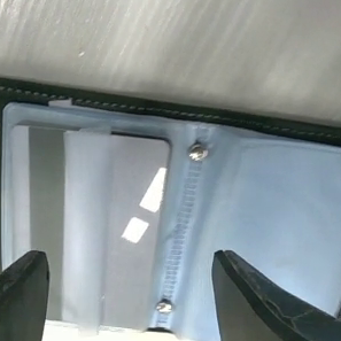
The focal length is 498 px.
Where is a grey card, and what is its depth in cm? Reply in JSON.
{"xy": [131, 174], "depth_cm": 17.4}
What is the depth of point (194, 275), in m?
0.199
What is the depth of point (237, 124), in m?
0.171
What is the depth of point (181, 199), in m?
0.182
